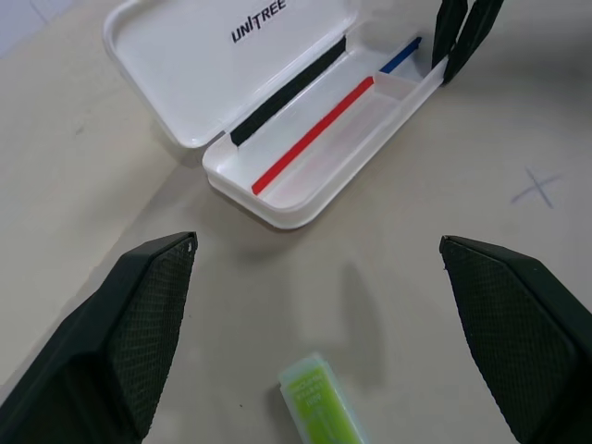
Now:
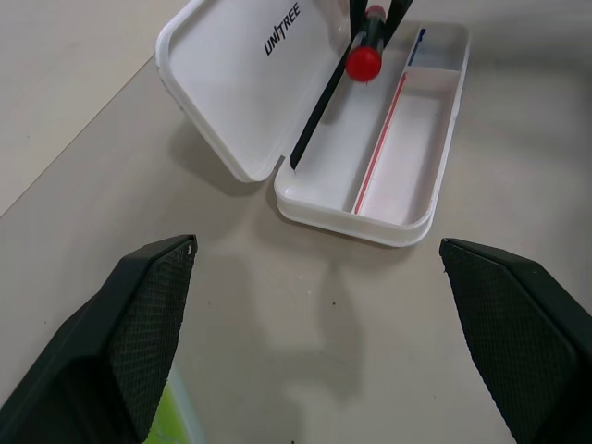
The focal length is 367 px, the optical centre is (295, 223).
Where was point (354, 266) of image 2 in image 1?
hidden
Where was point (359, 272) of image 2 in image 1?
hidden
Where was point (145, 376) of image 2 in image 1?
on the gripper
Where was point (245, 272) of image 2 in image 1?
[357, 297]
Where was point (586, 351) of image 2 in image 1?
on the gripper
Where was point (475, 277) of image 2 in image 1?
on the gripper
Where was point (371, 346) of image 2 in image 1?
hidden
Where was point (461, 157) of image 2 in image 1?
out of view
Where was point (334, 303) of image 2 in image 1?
hidden
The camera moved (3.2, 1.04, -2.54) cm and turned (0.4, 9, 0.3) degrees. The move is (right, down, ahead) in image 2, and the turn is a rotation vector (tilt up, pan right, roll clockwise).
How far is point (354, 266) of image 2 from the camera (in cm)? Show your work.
Match in image 1: hidden, so can't triangulate
Depth by eye ~ 20.6 cm
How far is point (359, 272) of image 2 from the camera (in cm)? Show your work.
Match in image 1: hidden, so can't triangulate
Depth by eye ~ 20.3 cm
